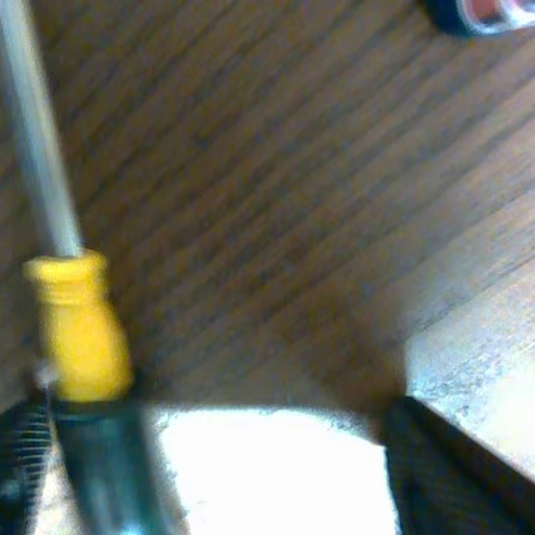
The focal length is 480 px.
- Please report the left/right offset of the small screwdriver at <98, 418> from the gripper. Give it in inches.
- left by 0.7 in
